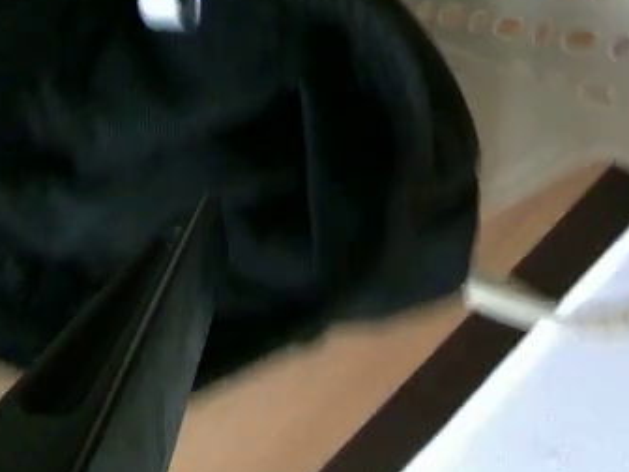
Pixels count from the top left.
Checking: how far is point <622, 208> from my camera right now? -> ~68.1 centimetres
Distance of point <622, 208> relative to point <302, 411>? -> ~44.0 centimetres
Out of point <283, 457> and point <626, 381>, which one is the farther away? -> point <283, 457>
